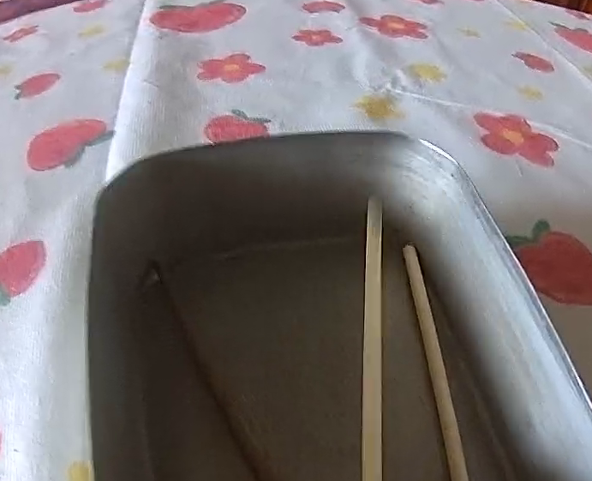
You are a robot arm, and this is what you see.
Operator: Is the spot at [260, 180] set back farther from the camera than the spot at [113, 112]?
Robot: no
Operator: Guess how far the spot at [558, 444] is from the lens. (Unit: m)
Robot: about 0.124 m
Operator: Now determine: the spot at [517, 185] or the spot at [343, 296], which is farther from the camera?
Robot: the spot at [517, 185]
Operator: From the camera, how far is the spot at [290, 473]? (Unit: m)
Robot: about 0.151 m
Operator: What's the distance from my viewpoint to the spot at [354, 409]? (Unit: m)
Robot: about 0.166 m
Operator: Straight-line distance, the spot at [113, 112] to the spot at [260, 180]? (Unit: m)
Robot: about 0.160 m
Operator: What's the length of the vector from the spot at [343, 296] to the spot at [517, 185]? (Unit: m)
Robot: about 0.128 m
